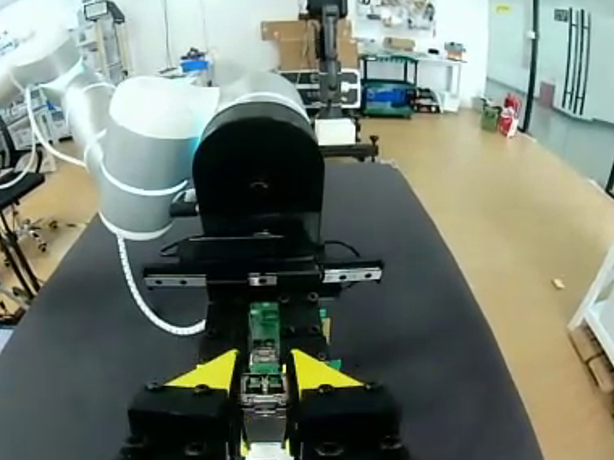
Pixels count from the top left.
distance camera point (113,420)
Round it. -> 0.3 m.
quick check: point (359,373) or point (522,73) closer to cam? -> Point (359,373).
What's the z-distance of point (521,328) from the camera? Round it. -> 1.2 m.
Find the real distance, not the image one, between point (113,420) and point (522,73). Round it. -> 4.6 m.
Figure out whether point (243,16) or point (264,259) is nearer the camera. -> Point (264,259).
